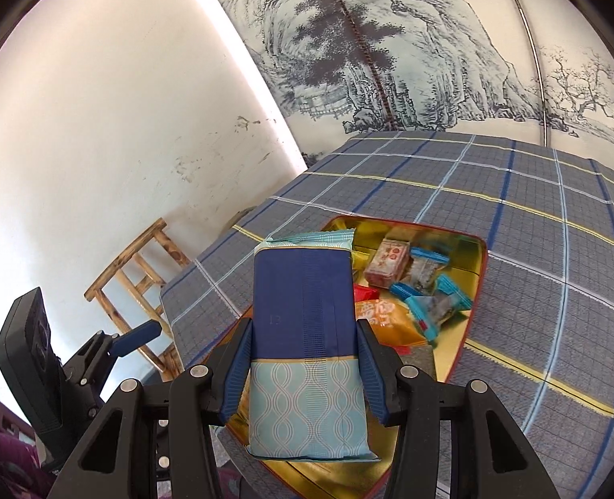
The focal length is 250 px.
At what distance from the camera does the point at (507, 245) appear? 21.0 cm
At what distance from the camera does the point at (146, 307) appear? 70.7 cm
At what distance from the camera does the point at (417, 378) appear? 7.0 cm
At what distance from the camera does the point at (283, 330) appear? 11.0 cm
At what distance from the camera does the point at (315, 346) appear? 10.7 cm
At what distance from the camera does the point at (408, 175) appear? 40.1 cm
